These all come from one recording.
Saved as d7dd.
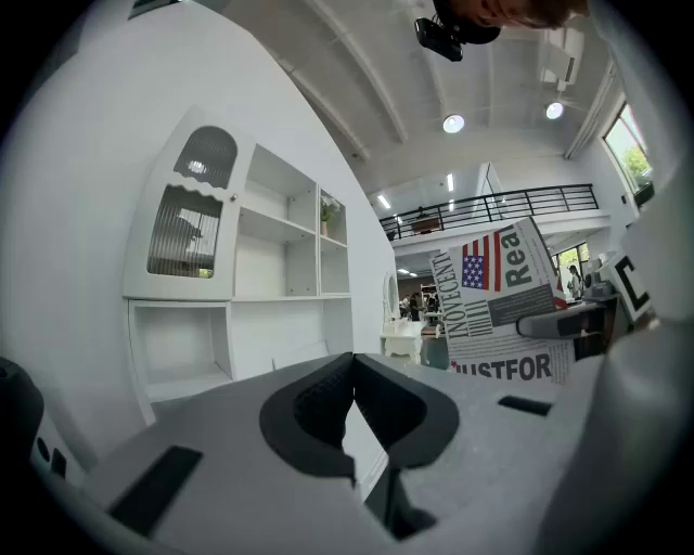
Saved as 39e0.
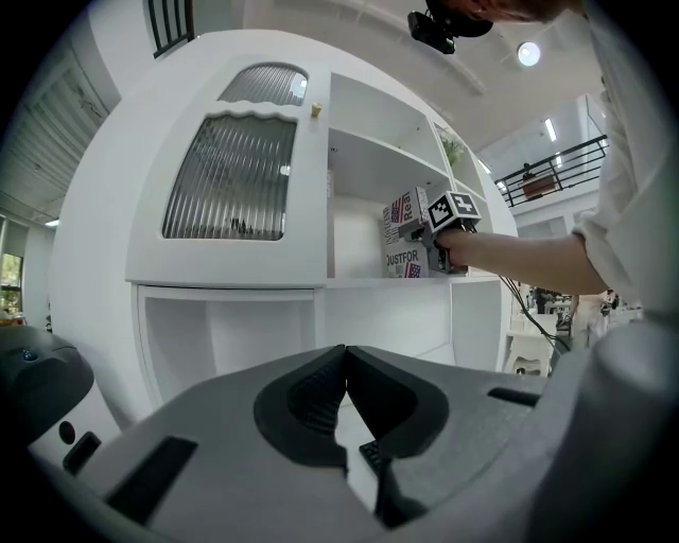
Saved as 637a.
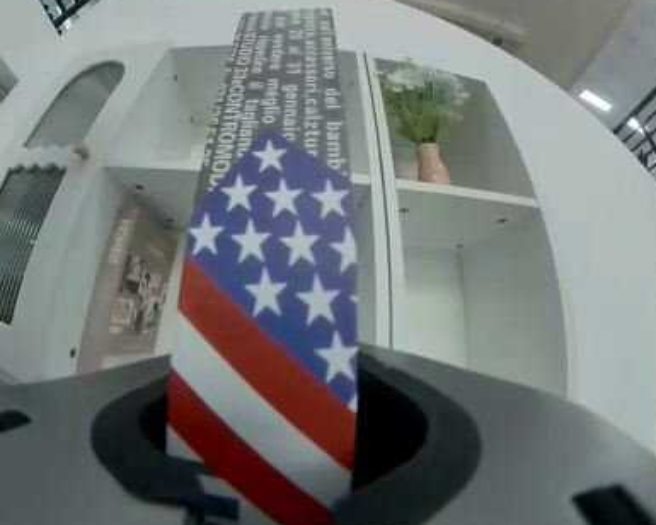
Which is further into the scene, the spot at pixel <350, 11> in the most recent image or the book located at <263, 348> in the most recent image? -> spot at pixel <350, 11> in the most recent image
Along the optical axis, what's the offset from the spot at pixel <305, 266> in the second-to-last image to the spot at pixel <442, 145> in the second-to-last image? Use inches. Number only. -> 9.9
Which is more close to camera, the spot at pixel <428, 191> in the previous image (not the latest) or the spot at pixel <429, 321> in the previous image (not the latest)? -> spot at pixel <428, 191> in the previous image (not the latest)
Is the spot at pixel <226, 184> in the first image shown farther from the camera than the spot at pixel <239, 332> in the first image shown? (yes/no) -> No.
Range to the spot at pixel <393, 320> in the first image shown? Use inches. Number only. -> 81.0
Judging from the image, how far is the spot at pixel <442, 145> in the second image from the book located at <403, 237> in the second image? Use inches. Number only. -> 17.0
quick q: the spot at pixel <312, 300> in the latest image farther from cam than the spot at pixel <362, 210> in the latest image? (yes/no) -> No.
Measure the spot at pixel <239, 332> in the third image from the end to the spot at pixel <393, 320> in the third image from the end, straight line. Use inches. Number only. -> 71.4
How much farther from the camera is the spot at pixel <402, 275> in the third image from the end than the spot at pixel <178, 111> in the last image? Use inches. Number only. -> 208.0
